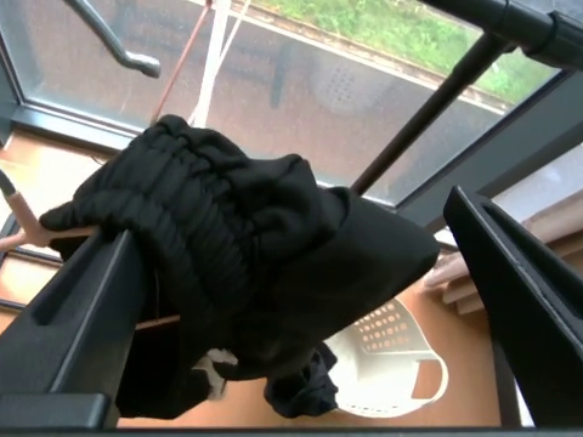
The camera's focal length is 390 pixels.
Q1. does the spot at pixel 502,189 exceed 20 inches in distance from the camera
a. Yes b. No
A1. a. Yes

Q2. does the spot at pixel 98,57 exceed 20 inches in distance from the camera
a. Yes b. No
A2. a. Yes

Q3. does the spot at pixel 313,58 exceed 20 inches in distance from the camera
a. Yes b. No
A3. a. Yes

